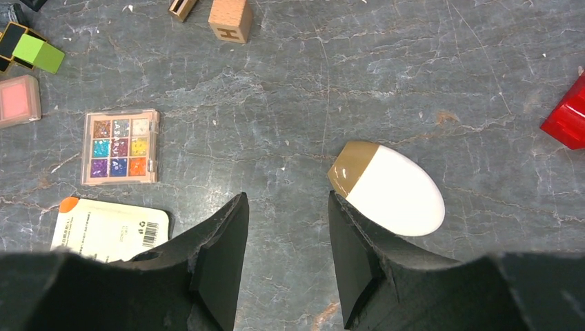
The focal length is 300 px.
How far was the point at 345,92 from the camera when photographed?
0.277 m

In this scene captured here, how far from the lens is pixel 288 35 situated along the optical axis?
11.40 inches

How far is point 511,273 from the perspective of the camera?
0.106ft

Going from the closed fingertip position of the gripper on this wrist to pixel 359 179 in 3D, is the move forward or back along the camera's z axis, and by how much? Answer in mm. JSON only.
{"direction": "forward", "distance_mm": 91}

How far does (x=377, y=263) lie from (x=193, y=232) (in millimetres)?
57

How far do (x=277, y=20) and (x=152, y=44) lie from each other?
0.130 meters

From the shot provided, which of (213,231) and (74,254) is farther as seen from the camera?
(213,231)

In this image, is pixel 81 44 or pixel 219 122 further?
pixel 81 44

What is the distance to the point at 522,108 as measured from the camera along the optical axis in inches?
10.28

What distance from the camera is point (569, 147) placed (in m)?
0.253

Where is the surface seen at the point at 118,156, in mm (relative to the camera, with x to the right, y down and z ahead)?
(-164, -9, 282)

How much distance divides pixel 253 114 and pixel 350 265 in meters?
0.212

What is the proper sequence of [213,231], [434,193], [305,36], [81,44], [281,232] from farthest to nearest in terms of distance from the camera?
1. [81,44]
2. [305,36]
3. [281,232]
4. [434,193]
5. [213,231]

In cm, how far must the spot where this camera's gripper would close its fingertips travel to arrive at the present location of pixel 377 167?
11.7

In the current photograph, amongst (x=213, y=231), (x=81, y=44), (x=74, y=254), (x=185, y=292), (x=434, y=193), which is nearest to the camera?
(x=74, y=254)

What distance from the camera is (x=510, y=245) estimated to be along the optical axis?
0.811 feet

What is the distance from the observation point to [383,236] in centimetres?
9.0

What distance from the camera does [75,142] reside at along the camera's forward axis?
0.295 m

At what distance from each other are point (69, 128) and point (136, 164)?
0.289 ft

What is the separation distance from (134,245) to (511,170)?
0.342 meters

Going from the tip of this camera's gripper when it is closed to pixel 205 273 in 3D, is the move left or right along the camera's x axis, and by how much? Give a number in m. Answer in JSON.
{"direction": "left", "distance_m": 0.019}

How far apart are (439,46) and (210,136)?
23.0 cm

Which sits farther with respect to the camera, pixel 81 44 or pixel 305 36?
pixel 81 44

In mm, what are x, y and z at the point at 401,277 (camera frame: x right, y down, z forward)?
(19, 19, 51)

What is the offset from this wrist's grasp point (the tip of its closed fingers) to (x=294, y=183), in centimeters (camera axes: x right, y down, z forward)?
(0.4, -0.1, 12.0)

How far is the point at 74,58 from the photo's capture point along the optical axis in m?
0.307

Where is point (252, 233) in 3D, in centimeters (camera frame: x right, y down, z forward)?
(-3.4, 6.0, 26.7)
